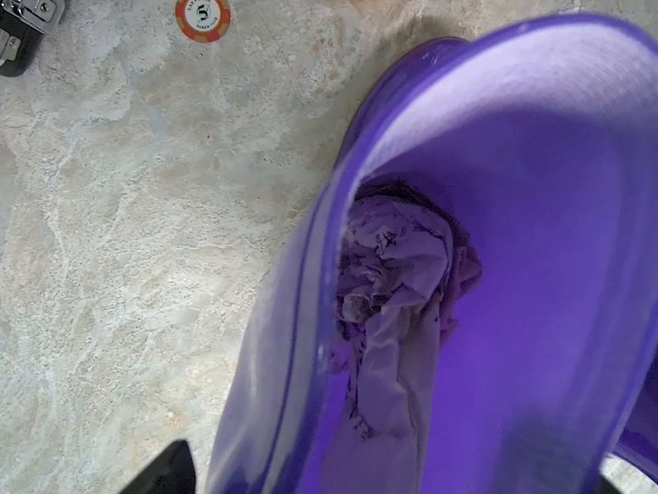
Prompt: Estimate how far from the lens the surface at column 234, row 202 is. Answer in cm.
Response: approximately 33.8 cm

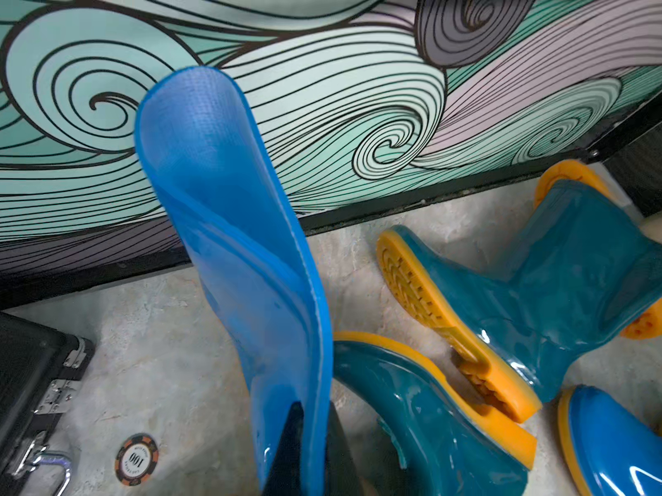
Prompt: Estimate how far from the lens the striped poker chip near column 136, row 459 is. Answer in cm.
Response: approximately 26.6 cm

